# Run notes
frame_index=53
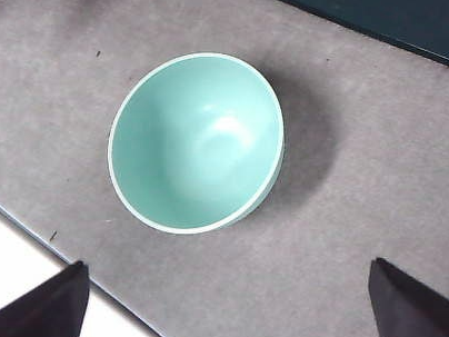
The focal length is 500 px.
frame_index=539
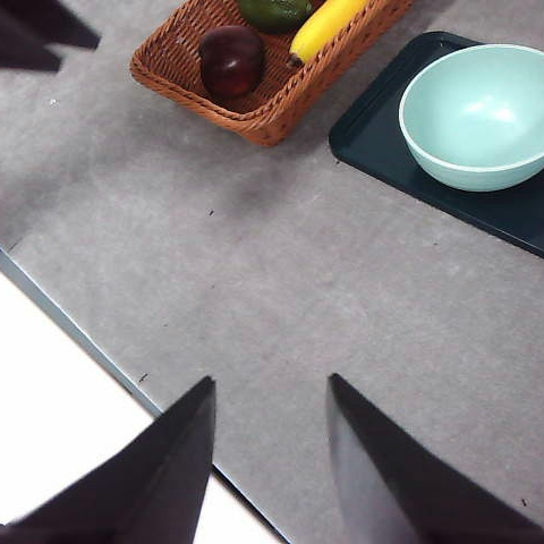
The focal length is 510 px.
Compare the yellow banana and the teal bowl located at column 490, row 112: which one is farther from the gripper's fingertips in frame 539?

The yellow banana.

